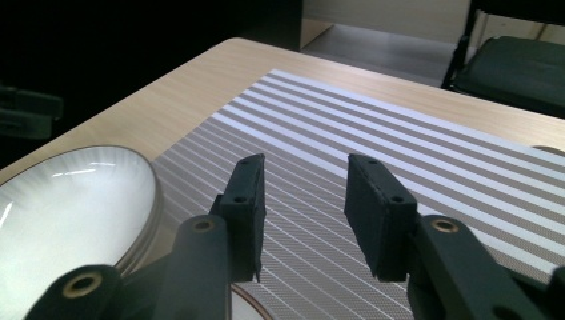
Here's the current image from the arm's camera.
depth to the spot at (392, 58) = 176.3cm
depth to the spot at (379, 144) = 34.4cm
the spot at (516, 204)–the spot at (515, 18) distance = 62.5cm
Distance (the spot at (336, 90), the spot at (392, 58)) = 154.6cm
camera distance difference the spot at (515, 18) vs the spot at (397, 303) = 44.2cm
